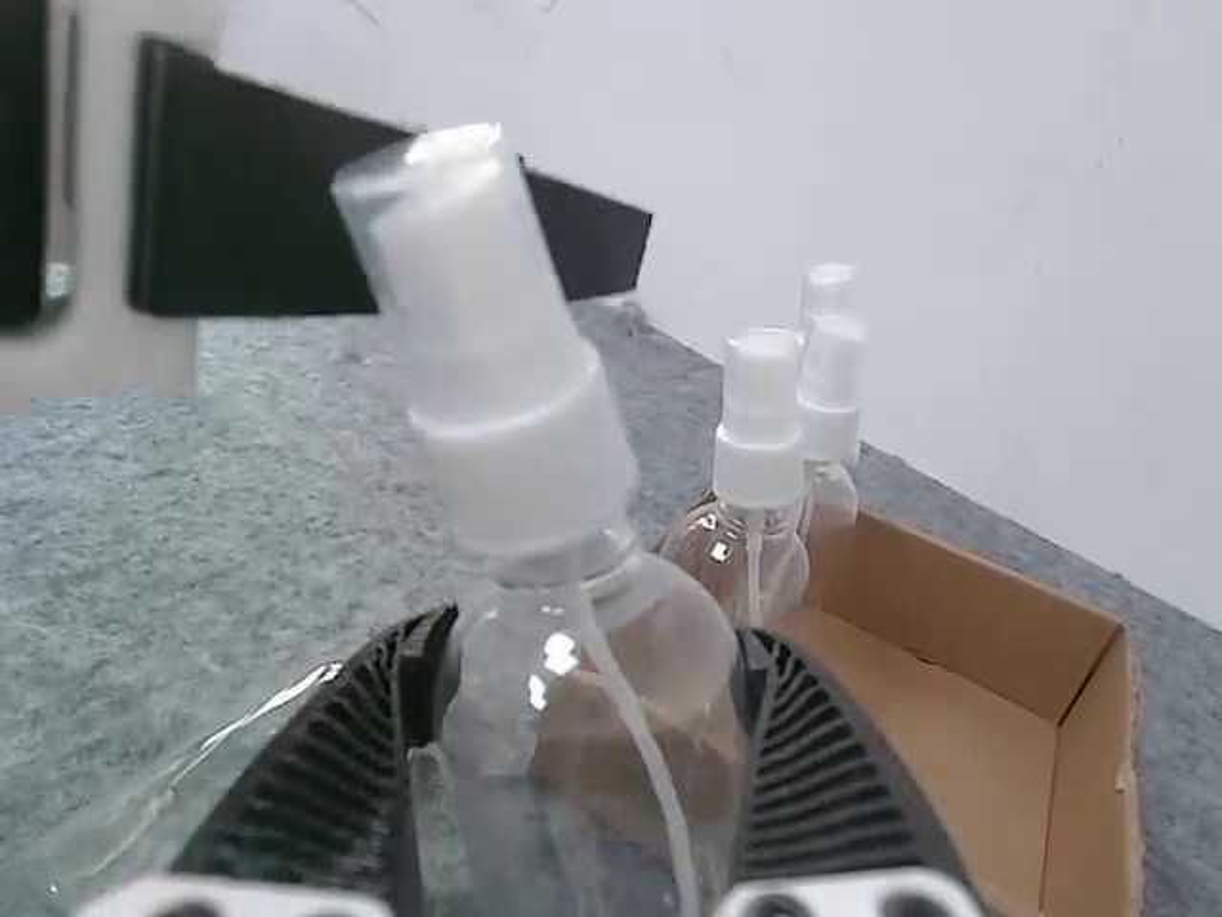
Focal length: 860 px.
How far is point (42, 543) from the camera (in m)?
0.301
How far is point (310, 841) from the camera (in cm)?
8.5
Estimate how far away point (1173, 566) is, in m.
0.422
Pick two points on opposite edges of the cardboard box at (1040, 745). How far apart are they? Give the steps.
Actual size ≈ 15.1 cm
Endpoints: (863, 517), (1140, 874)
Size in pixels = √((1140 − 863)² + (874 − 517)²) = 452 px
